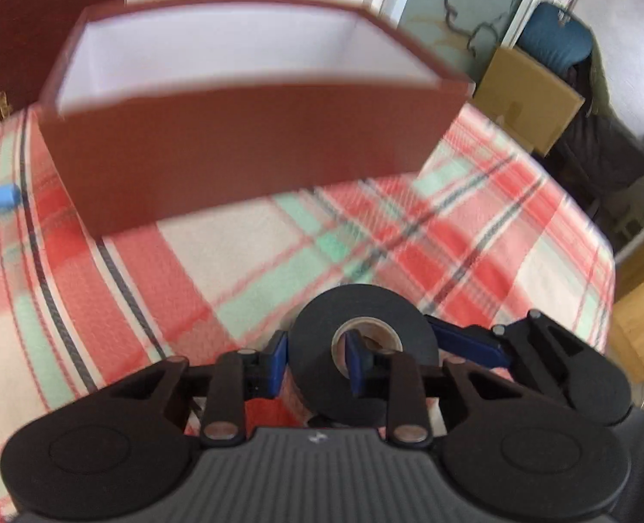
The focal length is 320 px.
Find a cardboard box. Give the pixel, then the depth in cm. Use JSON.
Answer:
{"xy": [526, 99], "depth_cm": 87.6}

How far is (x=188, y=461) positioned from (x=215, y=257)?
0.504ft

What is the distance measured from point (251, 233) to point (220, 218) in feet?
0.082

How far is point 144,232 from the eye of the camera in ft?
0.617

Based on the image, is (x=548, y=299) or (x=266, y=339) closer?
(x=266, y=339)

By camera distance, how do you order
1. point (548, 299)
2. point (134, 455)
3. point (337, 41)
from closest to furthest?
point (134, 455) < point (548, 299) < point (337, 41)

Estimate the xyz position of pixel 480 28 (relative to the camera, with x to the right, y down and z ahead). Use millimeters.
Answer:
(563, -821, 804)

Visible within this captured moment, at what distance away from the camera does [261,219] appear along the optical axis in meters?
0.216

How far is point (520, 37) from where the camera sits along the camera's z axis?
0.947 metres

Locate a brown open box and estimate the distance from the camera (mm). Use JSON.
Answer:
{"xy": [245, 112], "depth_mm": 154}

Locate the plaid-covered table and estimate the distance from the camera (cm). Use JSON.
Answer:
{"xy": [516, 253], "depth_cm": 25.5}

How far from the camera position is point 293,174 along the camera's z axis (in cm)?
22.1

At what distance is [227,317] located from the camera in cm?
17.2

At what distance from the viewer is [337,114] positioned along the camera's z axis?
0.184m

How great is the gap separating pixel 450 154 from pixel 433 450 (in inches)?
13.30

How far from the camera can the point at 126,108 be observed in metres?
0.116

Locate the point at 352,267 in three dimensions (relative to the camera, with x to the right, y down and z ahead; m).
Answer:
(0.020, 0.004, 0.209)

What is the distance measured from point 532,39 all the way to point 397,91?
140.8 cm

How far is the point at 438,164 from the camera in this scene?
1.018 ft

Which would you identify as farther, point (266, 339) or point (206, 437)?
point (266, 339)

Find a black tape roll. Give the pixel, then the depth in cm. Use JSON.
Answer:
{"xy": [313, 347], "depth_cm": 14.6}
